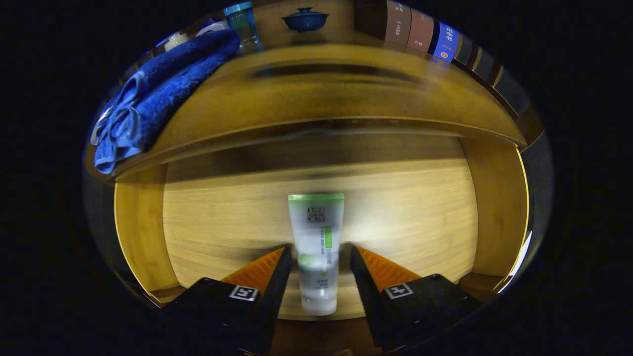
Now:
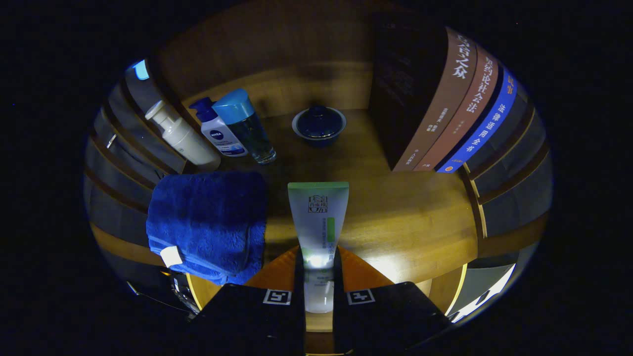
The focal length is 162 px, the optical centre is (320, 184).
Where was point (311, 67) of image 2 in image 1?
out of view
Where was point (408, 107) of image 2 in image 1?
out of view
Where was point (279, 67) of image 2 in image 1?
out of view
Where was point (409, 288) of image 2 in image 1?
on the gripper
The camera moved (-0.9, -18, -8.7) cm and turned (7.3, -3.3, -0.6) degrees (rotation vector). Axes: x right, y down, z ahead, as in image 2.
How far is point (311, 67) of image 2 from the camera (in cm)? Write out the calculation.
Match in image 1: out of view, so can't triangulate
Depth ≈ 18.6 cm
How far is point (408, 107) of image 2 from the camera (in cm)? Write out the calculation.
Match in image 1: out of view, so can't triangulate
Depth ≈ 13.6 cm
